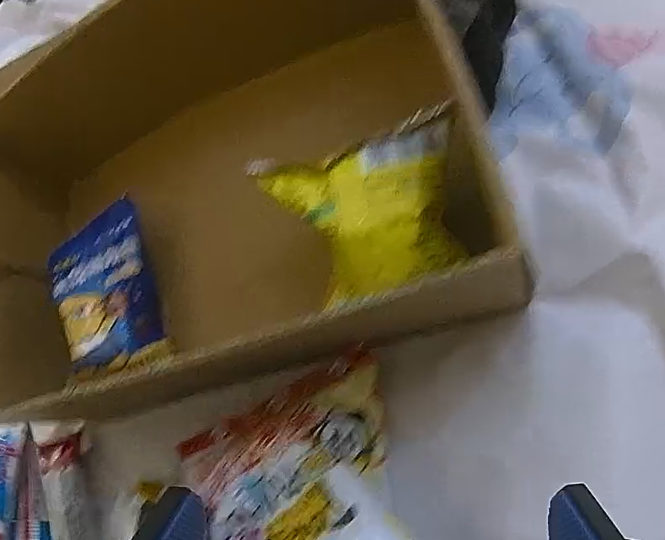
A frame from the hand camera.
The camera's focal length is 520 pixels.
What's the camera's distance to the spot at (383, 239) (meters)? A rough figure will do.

0.19 m

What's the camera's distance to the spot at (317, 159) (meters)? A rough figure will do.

0.27 m

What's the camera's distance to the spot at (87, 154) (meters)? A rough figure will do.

0.33 m

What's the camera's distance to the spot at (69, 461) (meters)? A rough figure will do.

0.27 m

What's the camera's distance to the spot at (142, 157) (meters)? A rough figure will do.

0.32 m

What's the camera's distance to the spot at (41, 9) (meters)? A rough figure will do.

0.55 m

